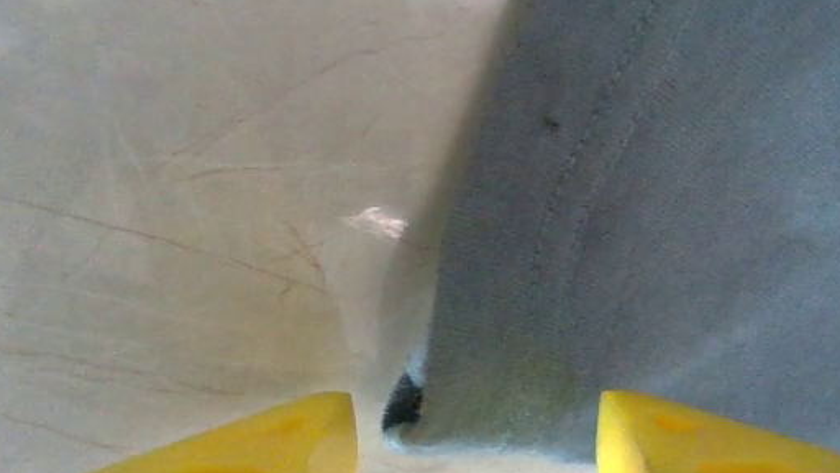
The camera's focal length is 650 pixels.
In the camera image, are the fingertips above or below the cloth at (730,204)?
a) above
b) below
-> b)
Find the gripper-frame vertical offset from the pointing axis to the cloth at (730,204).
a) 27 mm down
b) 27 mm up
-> b)
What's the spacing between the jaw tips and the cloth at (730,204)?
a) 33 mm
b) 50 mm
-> b)
